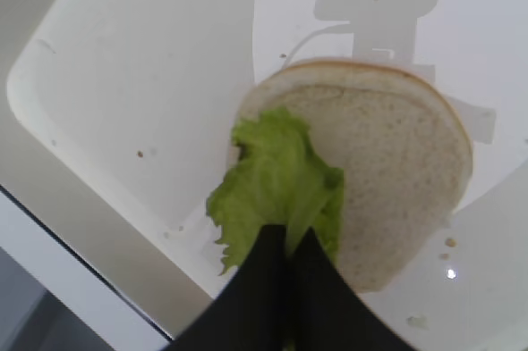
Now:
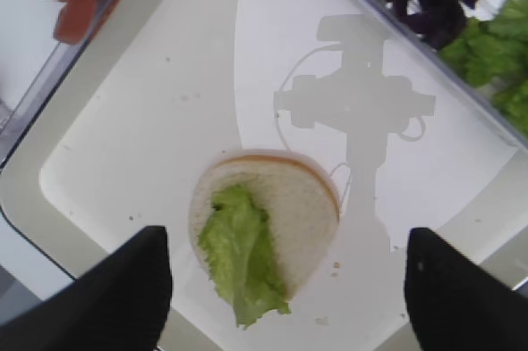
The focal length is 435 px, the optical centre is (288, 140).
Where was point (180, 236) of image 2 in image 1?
[210, 184]
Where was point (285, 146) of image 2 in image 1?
[389, 47]
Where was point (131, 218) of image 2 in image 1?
[139, 154]
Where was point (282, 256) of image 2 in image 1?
[371, 224]
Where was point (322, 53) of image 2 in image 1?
out of view
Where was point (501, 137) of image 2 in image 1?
out of view
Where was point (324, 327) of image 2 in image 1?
[418, 330]
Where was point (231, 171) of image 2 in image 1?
[300, 81]
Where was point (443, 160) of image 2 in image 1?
out of view
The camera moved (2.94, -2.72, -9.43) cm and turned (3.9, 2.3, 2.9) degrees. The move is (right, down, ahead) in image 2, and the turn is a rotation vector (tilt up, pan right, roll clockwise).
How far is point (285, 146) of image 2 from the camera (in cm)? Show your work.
In image 1: (389, 47)
Lens distortion: small
With the camera's turn undone = (389, 47) rotated by (-3.9, -2.3, -2.9) degrees = (366, 74)
Shift in x = 366 - 285 = 81 px
Pixels from centre = 366 - 288 = 78 px
Depth = (focal length · move right - pixels from centre · move ahead) / shift = (435 · 2.94 - 78 · (-9.43)) / 81 = (1278.9 - (-735.54)) / 81 = 2014.44 / 81 = 24.9 cm
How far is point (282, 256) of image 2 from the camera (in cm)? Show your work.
In image 1: (371, 224)
Lens distortion: small
With the camera's turn undone = (371, 224) rotated by (-3.9, -2.3, -2.9) degrees = (359, 251)
Shift in x = 359 - 282 = 77 px
Pixels from centre = 359 - 288 = 71 px
Depth = (focal length · move right - pixels from centre · move ahead) / shift = (435 · 2.94 - 71 · (-9.43)) / 77 = (1278.9 - (-669.53)) / 77 = 1948.43 / 77 = 25.3 cm
